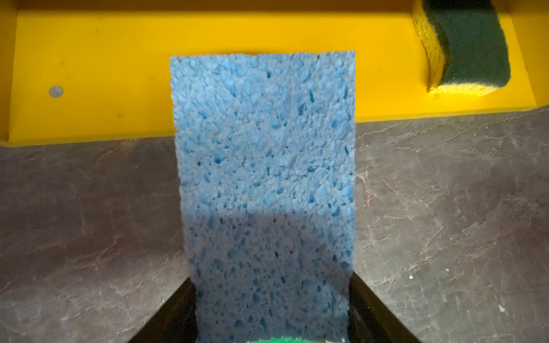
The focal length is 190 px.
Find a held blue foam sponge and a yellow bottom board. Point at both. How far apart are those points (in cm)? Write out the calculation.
Held blue foam sponge: pixel (264, 178), depth ≈ 7.9 cm
Yellow bottom board: pixel (119, 74), depth ≈ 16.1 cm
Gap across the image ≈ 14.7 cm
Depth gap = 16.1 - 7.9 = 8.2 cm
Straight-line distance = sqrt(gap across the image^2 + depth gap^2) = sqrt(14.7^2 + 8.2^2) = 16.8 cm
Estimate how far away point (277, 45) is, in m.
0.179
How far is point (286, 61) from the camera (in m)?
0.078
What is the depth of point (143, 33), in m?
0.167
